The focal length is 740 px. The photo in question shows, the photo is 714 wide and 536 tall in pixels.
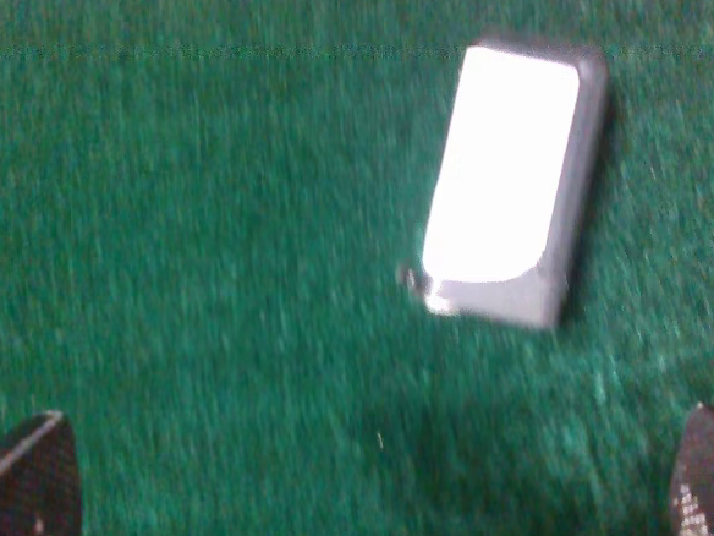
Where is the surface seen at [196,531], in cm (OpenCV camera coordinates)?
(-5.6, 9.2, 25.8)

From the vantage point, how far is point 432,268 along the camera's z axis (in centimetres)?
21.2

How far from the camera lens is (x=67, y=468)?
11.7 centimetres

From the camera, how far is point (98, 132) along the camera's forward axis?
0.880 feet

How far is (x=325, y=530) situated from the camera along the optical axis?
25.4cm

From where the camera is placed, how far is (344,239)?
0.26 m

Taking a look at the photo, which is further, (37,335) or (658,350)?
(37,335)

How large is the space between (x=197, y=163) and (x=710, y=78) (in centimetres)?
17.5

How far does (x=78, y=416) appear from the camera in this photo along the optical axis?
0.27 m

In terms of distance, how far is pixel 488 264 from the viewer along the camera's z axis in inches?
8.22

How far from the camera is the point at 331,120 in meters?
0.26

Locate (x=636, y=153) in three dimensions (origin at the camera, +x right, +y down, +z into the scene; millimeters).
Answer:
(93, -38, 249)

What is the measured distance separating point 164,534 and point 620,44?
22.8cm

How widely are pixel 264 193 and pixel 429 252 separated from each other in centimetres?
7.5

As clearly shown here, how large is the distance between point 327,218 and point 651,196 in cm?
10.8

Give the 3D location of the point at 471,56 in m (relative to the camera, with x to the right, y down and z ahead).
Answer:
(0.032, -0.060, 0.213)

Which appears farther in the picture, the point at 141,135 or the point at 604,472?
the point at 141,135

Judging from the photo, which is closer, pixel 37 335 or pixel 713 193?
pixel 713 193

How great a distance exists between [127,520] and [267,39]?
0.577ft

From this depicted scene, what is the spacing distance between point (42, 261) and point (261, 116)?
0.10 meters

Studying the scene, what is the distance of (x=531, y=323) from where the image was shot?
210 mm
